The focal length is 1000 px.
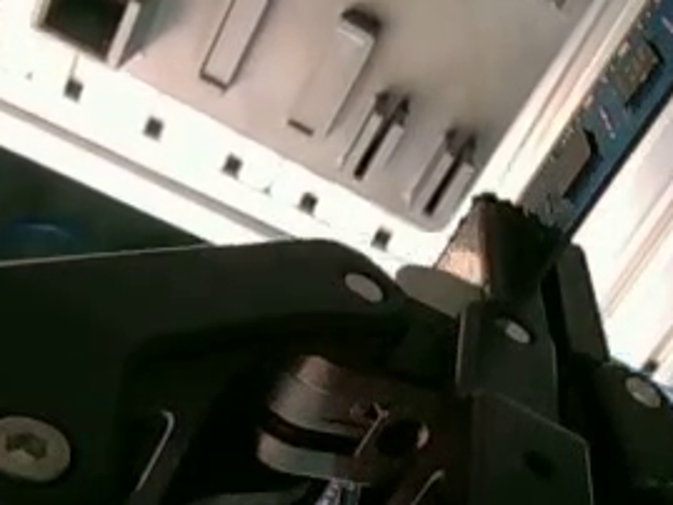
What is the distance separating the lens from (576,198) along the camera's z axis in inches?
6.28

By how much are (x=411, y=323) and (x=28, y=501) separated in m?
0.061

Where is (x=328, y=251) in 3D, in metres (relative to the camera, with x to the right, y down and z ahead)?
(-0.001, 0.000, 0.123)

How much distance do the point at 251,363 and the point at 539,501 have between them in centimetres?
3.4

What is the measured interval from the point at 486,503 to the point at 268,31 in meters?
0.382

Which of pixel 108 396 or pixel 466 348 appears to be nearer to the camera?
pixel 108 396

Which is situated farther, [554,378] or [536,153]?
[536,153]

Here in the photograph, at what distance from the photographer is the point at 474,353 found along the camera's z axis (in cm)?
11.6

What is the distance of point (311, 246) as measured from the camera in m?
0.122

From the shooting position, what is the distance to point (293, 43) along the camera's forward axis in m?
0.449

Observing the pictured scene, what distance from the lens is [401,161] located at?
0.467 m

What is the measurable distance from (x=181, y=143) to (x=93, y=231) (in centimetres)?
99.8

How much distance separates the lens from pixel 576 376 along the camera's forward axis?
0.131 meters

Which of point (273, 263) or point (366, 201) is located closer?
point (273, 263)

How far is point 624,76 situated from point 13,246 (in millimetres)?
1406

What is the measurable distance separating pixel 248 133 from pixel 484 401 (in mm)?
379

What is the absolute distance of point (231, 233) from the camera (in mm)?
501

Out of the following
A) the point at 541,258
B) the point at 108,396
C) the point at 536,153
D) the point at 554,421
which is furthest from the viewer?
the point at 536,153

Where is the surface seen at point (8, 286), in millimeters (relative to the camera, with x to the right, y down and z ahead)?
(-29, 3, 93)

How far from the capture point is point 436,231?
1.588ft

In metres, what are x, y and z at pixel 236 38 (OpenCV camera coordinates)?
(-0.042, -0.091, 0.444)

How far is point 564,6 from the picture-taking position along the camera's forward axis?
0.408m

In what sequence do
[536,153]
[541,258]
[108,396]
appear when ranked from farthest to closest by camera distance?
[536,153], [541,258], [108,396]
